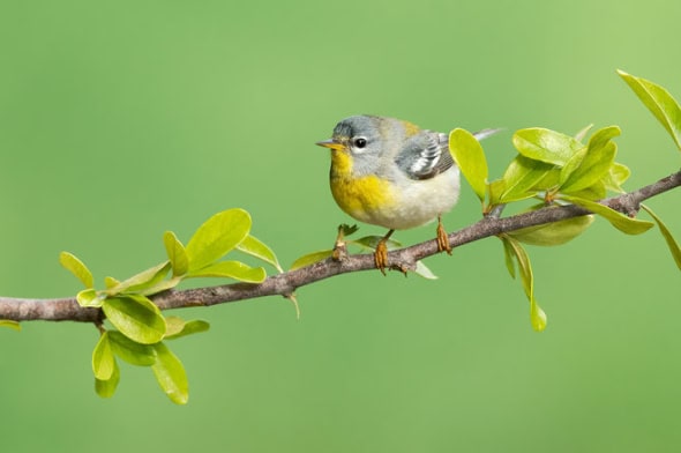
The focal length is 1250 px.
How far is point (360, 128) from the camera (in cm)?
59.6
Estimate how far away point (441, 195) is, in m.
0.570
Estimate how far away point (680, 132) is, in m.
0.400
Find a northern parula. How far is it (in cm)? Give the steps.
Location: (393, 175)
Edges: (326, 140), (448, 209)
Apparent size = sqrt((448 - 326)^2 + (209 - 140)^2) = 140 px
Real size: about 6.6 cm
Distance = focal length * real size / apparent size = 1250 * 6.6 / 140 = 58.9 cm
